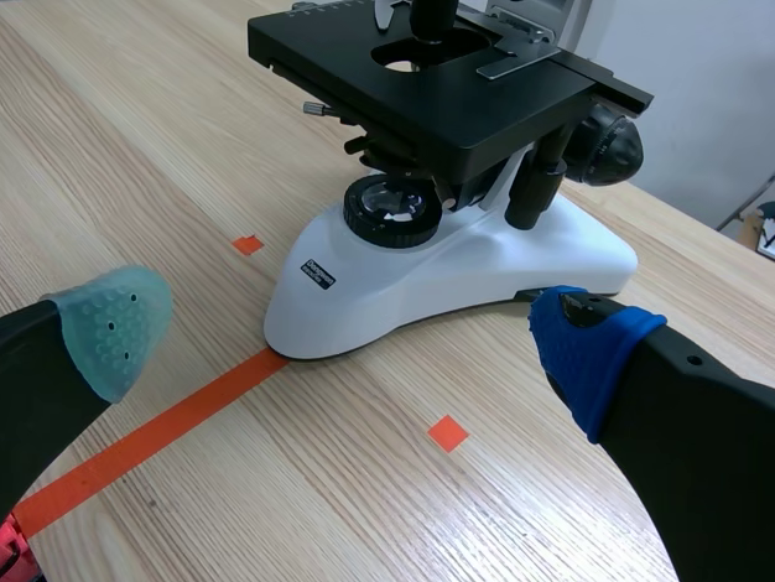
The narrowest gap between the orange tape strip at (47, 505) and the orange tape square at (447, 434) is 10.2 centimetres.
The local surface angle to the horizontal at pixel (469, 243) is 26 degrees.
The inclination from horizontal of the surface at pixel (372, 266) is 29 degrees.
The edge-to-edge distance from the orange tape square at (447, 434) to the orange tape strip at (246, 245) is 19.3 centimetres.
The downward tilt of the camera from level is 47 degrees.
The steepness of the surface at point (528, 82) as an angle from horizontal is 3 degrees.
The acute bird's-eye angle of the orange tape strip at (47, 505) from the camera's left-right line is 45 degrees.
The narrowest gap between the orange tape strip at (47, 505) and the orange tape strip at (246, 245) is 9.6 centimetres.
